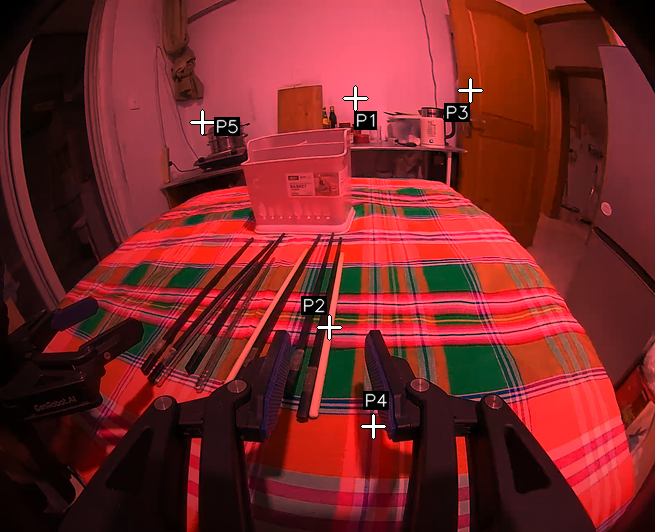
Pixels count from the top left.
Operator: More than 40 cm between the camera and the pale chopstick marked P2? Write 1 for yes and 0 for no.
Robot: 0
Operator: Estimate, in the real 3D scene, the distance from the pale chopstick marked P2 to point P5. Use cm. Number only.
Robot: 197.2
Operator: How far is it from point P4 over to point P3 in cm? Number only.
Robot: 169.4
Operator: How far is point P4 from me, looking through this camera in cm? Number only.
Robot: 12.6
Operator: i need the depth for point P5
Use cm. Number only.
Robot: 147.3
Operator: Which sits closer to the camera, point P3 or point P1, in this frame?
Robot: point P3
